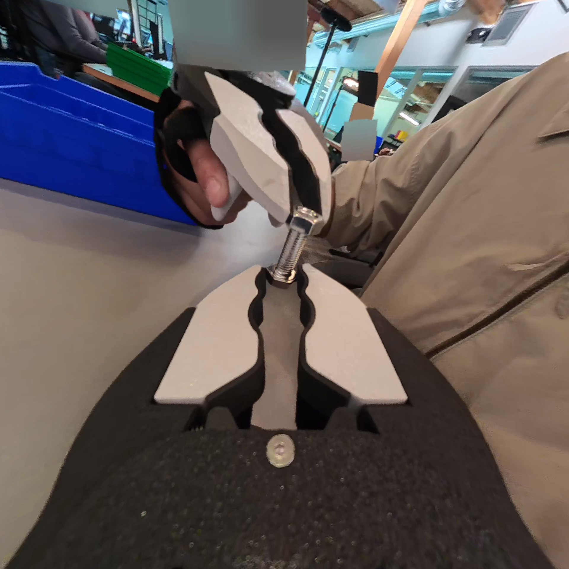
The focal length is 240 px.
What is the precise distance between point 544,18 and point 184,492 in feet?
16.227

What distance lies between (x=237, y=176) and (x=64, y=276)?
0.229m

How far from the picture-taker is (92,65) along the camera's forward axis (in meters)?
1.232

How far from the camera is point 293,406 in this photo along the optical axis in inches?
8.59

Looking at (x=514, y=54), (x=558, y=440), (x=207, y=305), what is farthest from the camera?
(x=514, y=54)

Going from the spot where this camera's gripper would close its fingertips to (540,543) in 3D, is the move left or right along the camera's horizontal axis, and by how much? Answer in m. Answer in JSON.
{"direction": "right", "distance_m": 0.196}

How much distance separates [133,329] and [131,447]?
19.2 centimetres

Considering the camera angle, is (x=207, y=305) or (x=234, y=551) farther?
(x=207, y=305)

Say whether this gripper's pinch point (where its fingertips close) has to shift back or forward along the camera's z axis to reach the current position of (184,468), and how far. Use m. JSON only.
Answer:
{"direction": "back", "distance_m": 0.097}

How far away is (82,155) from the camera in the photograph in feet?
0.966

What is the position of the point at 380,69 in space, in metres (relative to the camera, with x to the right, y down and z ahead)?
(1.341, -2.993, 3.319)

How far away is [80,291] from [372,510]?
0.913ft

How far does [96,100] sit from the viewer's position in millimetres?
416

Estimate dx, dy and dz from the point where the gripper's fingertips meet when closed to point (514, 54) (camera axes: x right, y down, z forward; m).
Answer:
(2.769, -2.751, 2.724)

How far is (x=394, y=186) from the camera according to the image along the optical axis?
37.6cm

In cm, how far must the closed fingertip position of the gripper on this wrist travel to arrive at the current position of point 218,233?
29.2

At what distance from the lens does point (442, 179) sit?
0.318 meters

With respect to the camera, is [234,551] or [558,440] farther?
[558,440]

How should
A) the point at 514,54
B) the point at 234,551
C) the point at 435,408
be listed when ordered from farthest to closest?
1. the point at 514,54
2. the point at 435,408
3. the point at 234,551

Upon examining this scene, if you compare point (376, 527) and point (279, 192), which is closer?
point (376, 527)

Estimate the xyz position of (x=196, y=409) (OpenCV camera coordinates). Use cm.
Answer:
(-2.3, 3.2, 6.1)

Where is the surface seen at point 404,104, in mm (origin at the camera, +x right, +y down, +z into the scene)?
(2130, -3204, 4241)

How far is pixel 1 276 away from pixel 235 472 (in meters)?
0.288

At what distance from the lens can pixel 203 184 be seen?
12.8 cm

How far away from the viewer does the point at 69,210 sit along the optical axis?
30.5 centimetres

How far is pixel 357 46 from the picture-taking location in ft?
15.948

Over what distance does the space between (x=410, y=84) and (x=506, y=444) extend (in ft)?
18.453
